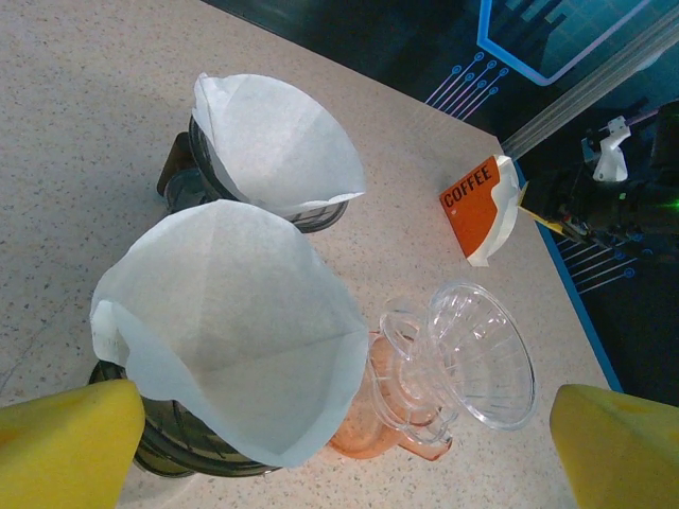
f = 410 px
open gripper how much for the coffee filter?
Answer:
Close to 10.2 centimetres.
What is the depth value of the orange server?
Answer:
I'd say 38.4 centimetres.
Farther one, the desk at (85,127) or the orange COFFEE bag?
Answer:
The orange COFFEE bag is farther.
